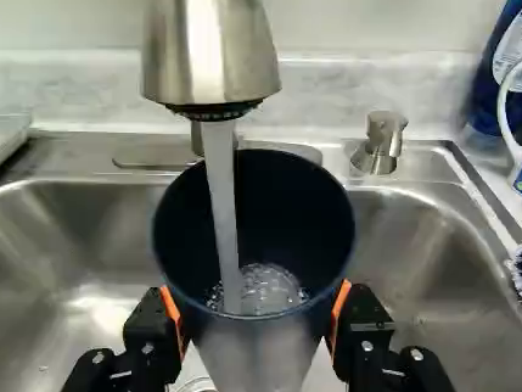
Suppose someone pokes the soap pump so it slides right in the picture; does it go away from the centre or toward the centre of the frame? away from the centre
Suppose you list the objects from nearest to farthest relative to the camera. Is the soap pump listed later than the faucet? yes
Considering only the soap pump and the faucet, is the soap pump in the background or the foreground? the background
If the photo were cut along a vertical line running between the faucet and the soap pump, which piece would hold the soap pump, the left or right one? right
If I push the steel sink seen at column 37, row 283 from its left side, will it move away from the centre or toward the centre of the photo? toward the centre
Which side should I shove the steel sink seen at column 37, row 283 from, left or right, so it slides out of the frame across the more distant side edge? left
